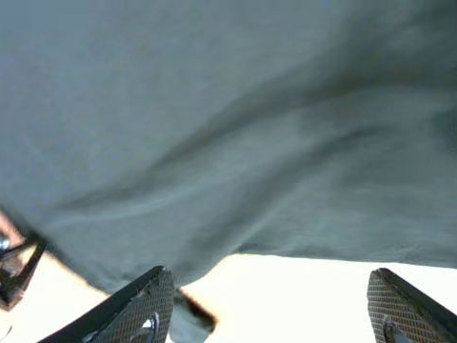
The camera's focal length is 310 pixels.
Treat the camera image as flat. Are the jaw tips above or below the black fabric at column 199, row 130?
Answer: below
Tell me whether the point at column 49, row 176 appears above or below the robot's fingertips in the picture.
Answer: above
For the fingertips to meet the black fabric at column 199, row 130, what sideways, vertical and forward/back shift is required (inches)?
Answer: 2.0 inches to the left, 0.2 inches up, 5.5 inches forward
